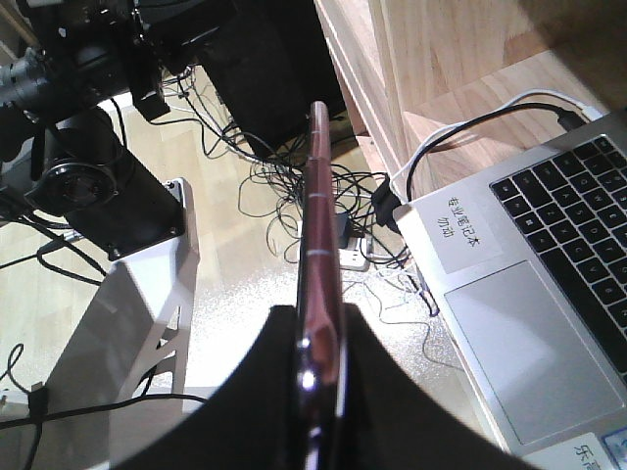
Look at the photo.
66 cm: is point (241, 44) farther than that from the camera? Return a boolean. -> True
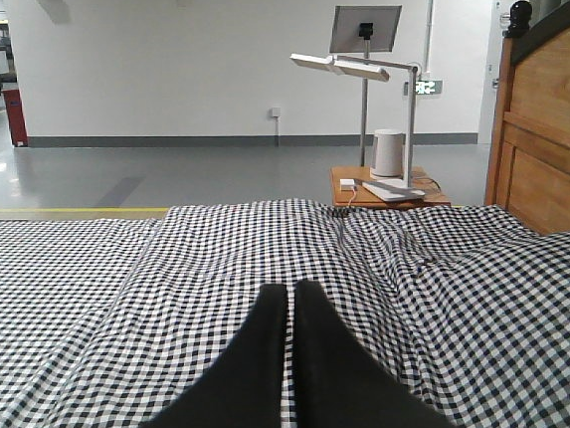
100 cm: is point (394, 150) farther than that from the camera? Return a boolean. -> True
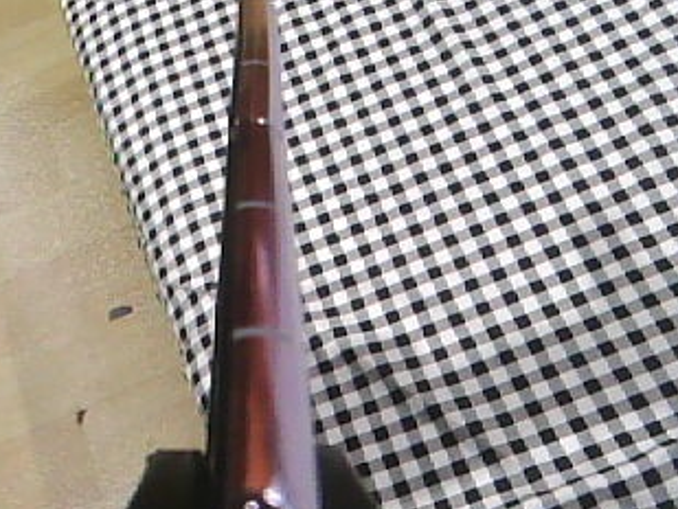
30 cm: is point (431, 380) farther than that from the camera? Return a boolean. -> True
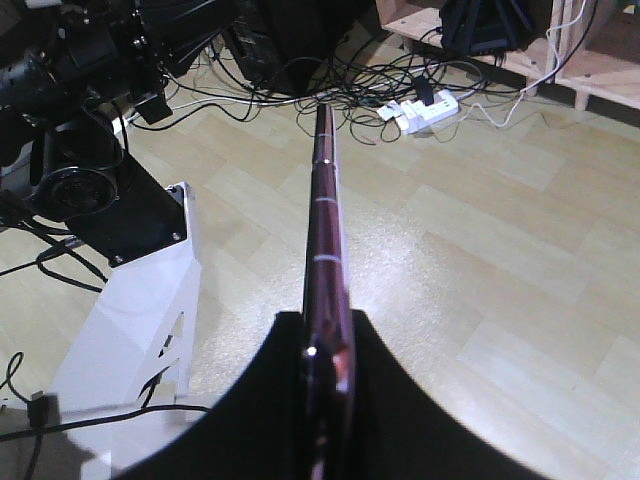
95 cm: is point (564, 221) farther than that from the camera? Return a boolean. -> True
